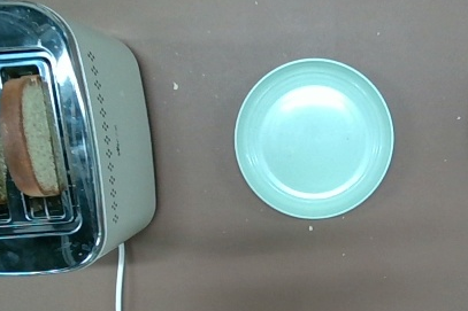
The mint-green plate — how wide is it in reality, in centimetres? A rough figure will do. Approx. 20 centimetres
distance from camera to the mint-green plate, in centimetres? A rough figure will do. Approx. 57 centimetres
